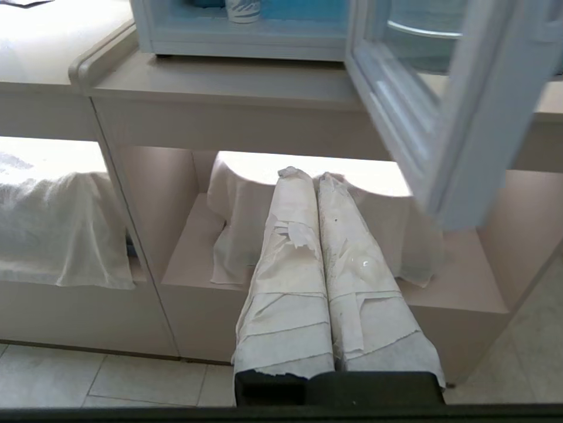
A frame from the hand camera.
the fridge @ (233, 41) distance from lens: 61.0 centimetres.
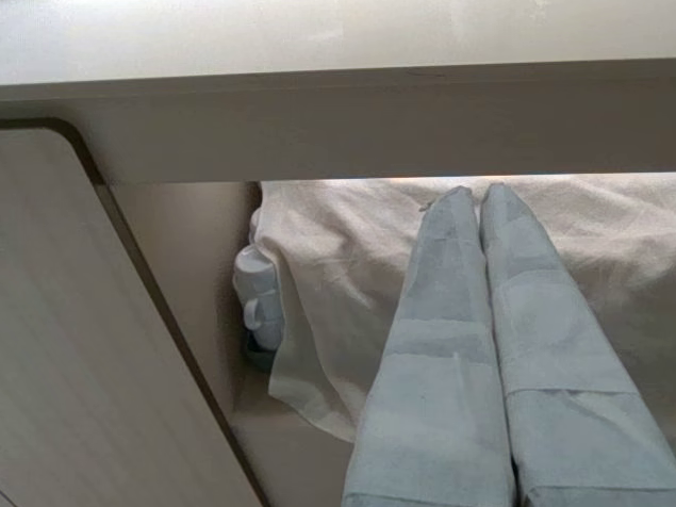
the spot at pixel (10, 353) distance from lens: 80.6 centimetres.
